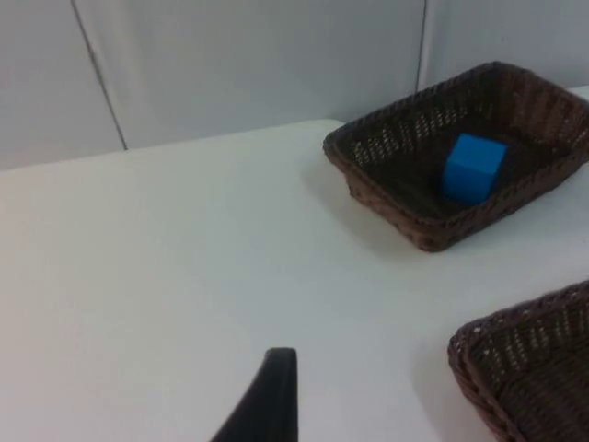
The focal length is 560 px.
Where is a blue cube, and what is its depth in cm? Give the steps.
Pixel: (473, 163)
Endpoints: (458, 201), (483, 138)
Span in the image = √((483 − 458)² + (201 − 138)²) = 68 px
True span ≈ 7.0 cm
Depth = focal length × true span / span in the image = 560 × 7.0 / 68 = 57.6 cm
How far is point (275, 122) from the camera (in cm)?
75.7
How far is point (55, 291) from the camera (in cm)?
58.1
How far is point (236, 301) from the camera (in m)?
0.56
